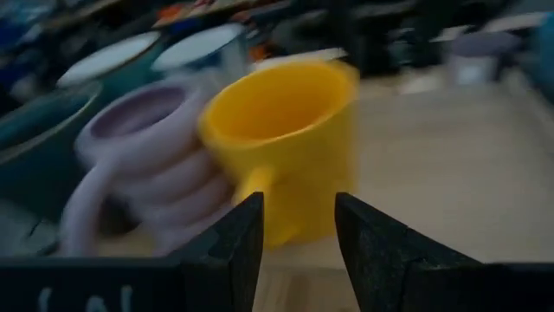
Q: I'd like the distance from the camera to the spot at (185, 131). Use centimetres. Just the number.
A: 16.3
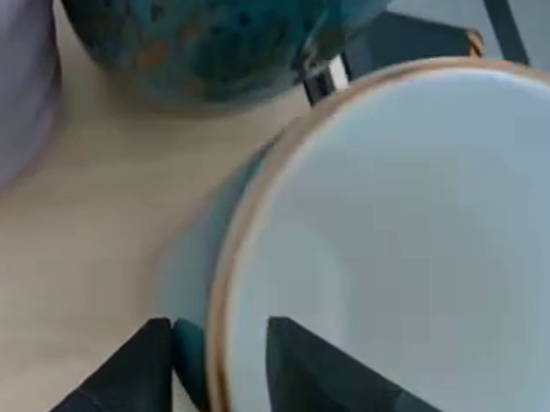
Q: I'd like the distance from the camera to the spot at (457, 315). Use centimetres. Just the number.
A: 14.8
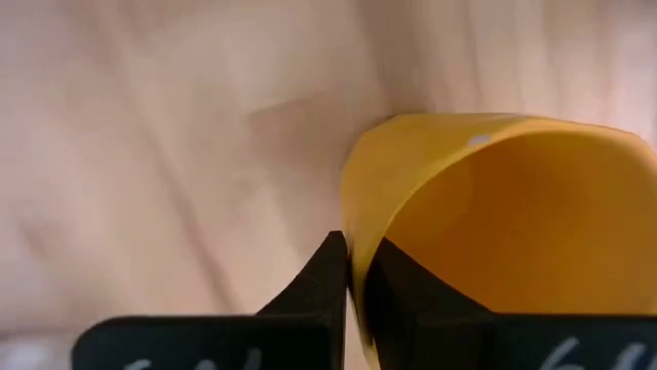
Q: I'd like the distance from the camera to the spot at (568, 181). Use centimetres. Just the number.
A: 11.4
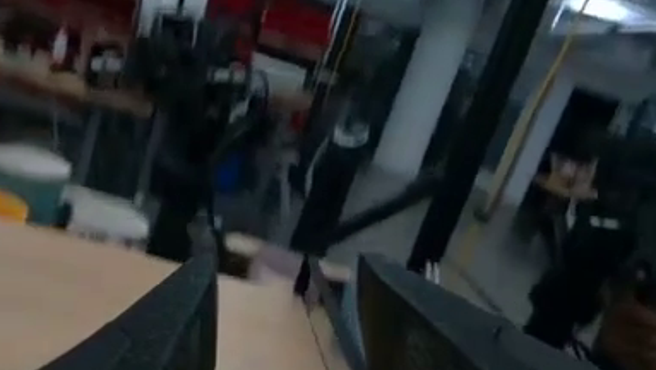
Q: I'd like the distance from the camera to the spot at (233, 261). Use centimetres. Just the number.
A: 79.8
